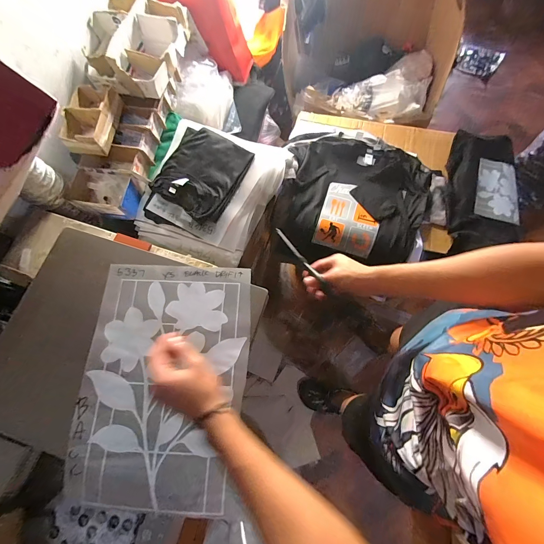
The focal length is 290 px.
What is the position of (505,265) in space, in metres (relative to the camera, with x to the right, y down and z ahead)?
(0.318, -0.009, 0.397)

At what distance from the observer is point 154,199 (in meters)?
0.784

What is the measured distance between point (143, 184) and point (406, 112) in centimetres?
102.1

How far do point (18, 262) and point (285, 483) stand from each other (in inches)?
30.35

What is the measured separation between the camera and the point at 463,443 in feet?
0.950

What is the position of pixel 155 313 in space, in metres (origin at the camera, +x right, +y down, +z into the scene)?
(-0.222, 0.080, 0.555)

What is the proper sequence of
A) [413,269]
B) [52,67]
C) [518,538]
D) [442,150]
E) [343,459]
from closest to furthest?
1. [518,538]
2. [413,269]
3. [52,67]
4. [442,150]
5. [343,459]

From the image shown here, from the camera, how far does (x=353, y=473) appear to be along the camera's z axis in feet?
3.855

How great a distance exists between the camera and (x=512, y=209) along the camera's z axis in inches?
37.90

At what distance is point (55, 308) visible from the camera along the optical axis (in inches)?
22.77

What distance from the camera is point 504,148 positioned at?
1036 mm

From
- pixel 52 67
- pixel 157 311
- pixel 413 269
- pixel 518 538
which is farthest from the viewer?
pixel 52 67

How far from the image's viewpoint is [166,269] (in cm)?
58.0

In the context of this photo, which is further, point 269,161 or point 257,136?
point 257,136

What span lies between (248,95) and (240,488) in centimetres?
127.0

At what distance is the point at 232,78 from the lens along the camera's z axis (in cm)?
112.7

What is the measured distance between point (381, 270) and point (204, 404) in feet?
1.168

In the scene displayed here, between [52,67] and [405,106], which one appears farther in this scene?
[405,106]

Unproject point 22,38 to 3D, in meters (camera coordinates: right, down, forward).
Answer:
(-0.605, -0.566, 0.705)

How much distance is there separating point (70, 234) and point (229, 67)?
0.876m

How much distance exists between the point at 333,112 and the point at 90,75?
84.5 centimetres

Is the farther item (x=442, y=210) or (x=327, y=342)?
(x=327, y=342)

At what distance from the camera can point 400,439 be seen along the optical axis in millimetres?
457
